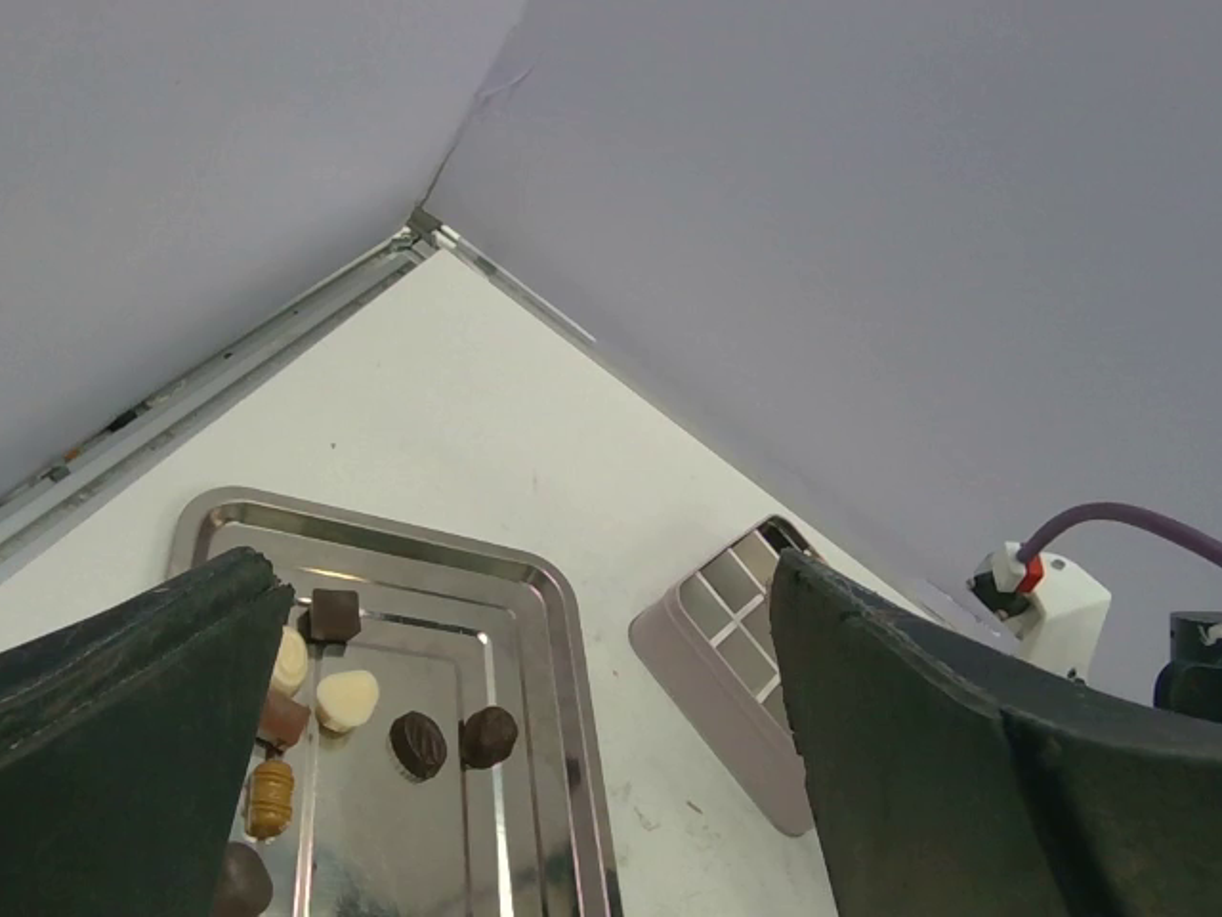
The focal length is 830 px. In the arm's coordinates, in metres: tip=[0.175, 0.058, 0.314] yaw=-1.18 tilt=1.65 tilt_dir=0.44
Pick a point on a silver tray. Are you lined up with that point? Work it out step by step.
Silver tray: at (480, 841)
Spot straight below the gripper: below the picture
Offset right in the picture ≈ 0.137 m
Offset up in the picture ≈ 0.073 m
Picture right, in the arm's axes = (cos(yaw), sin(yaw)) = (cos(-1.18), sin(-1.18)) = (0.381, -0.925)
Picture up, in the arm's axes = (-sin(yaw), cos(yaw)) = (0.925, 0.381)
Move = offset right × picture right + offset up × picture up = 0.137 × (0.381, -0.925) + 0.073 × (0.925, 0.381) = (0.120, -0.099) m
New position = tip + move = (0.175, 0.058) + (0.120, -0.099) = (0.295, -0.041) m
Distance to move = √(0.120² + (-0.099)²) = 0.156 m
Lined up (within 0.02 m)? 0.156 ≥ 0.02, so no
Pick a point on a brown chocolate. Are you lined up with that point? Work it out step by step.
Brown chocolate: at (333, 612)
Spot straight below the gripper: below the picture
Offset right in the picture ≈ 0.030 m
Offset up in the picture ≈ 0.172 m
Picture right, in the arm's axes = (cos(yaw), sin(yaw)) = (cos(-1.18), sin(-1.18)) = (0.381, -0.925)
Picture up, in the arm's axes = (-sin(yaw), cos(yaw)) = (0.925, 0.381)
Move = offset right × picture right + offset up × picture up = 0.030 × (0.381, -0.925) + 0.172 × (0.925, 0.381) = (0.171, 0.038) m
New position = tip + move = (0.175, 0.058) + (0.171, 0.038) = (0.346, 0.096) m
Distance to move = √(0.171² + 0.038²) = 0.175 m
Lined up (within 0.02 m)? 0.175 ≥ 0.02, so no
